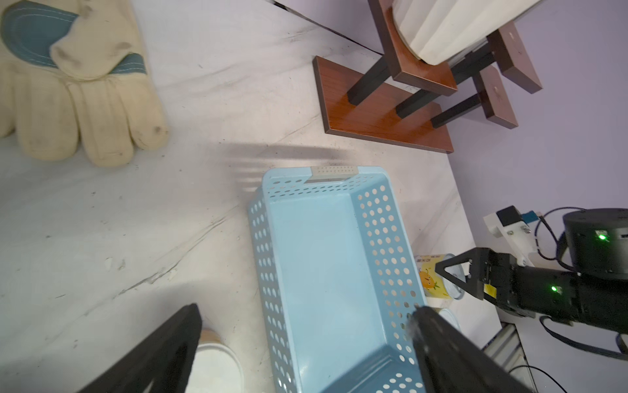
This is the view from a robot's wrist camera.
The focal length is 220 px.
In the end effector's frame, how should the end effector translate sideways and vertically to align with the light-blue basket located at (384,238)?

119 mm to the right / 129 mm down.

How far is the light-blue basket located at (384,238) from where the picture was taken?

348 mm.

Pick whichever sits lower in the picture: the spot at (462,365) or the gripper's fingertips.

The spot at (462,365).

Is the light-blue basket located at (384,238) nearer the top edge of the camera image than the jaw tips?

Yes.

